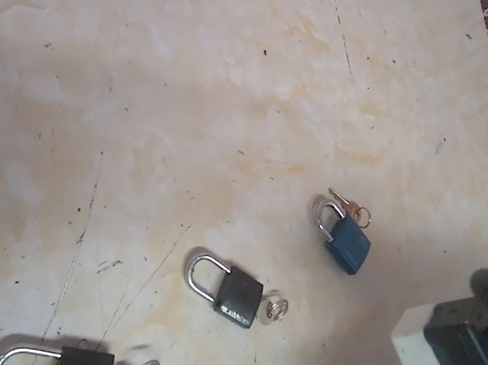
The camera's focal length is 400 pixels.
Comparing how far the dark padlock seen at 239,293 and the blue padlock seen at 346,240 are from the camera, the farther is the blue padlock.
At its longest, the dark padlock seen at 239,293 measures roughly 5.6 cm.
